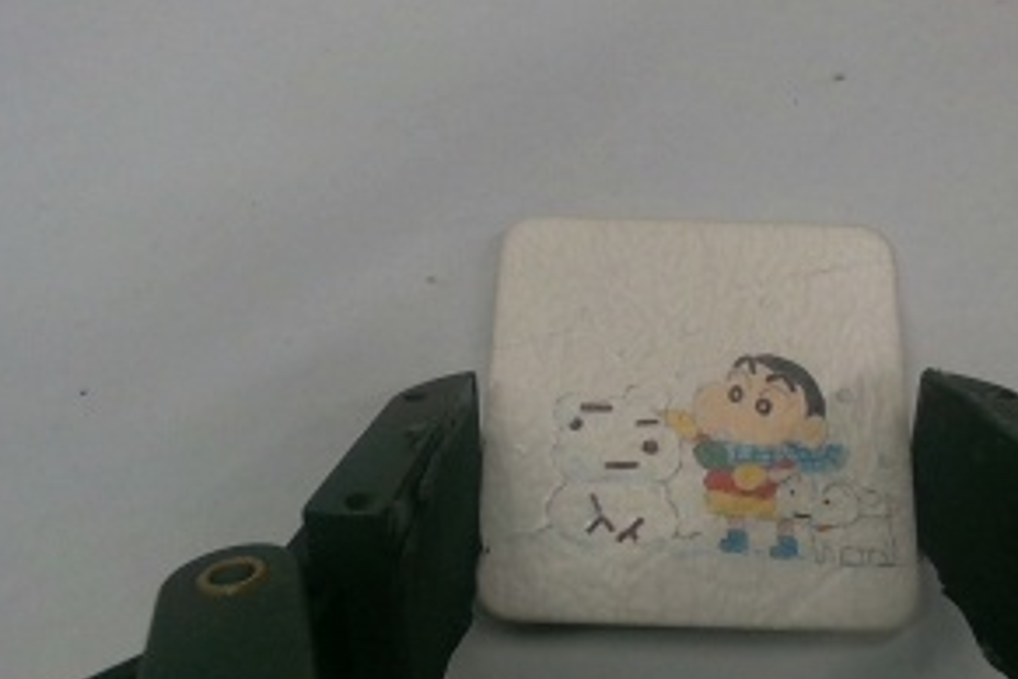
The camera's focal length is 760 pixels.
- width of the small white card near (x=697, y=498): 51 millimetres
